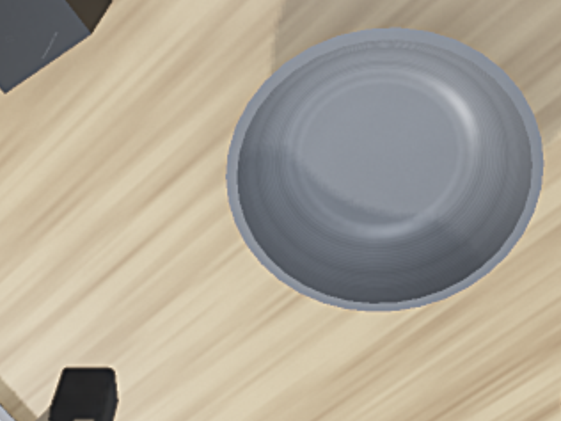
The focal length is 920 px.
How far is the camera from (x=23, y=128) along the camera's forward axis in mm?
267

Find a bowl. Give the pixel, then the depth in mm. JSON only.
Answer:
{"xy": [384, 169], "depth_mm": 265}

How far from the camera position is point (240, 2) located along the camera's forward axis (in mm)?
247

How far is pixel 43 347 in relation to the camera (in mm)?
305

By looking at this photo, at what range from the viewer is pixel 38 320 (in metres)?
0.299

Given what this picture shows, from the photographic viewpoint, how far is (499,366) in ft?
0.995

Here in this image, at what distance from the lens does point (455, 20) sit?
0.248 m

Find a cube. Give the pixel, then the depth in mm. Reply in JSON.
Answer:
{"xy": [22, 2], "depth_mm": 220}
